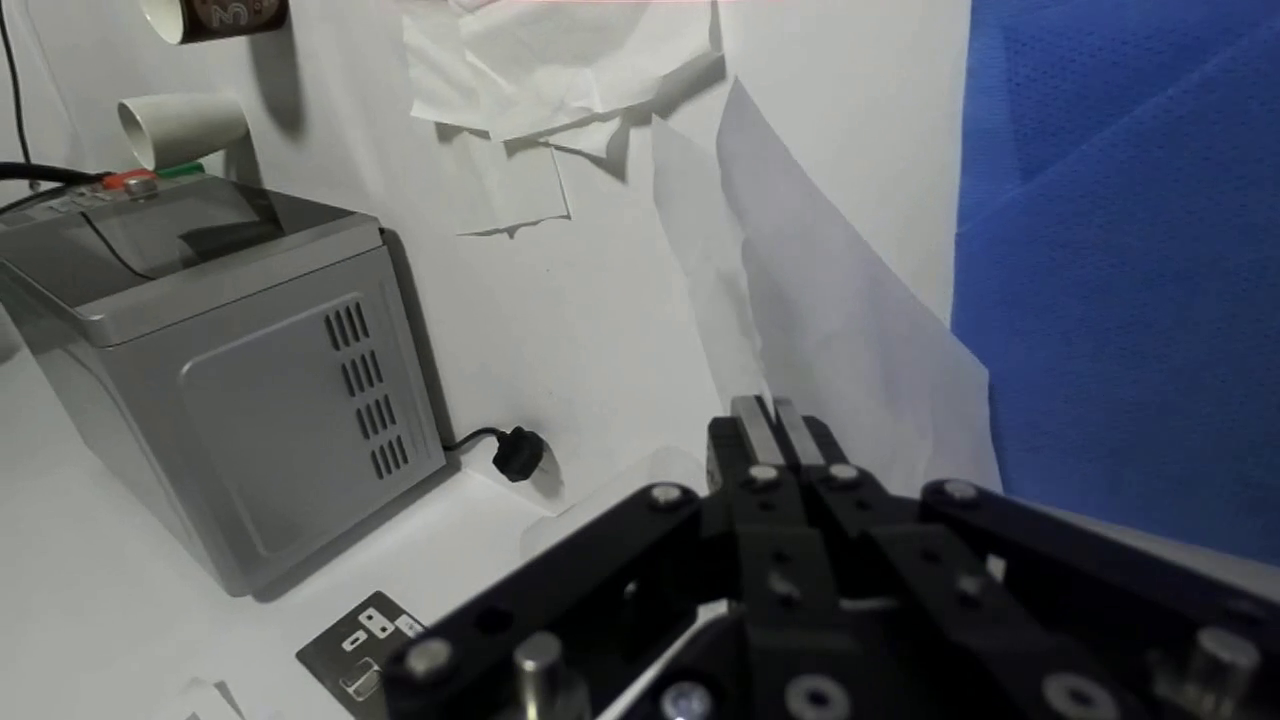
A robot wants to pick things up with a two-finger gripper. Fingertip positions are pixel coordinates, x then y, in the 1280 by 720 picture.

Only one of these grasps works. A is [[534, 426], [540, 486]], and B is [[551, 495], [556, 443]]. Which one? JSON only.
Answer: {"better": "A", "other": "slips"}

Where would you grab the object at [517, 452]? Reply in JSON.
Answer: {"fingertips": [[498, 430], [554, 463]]}

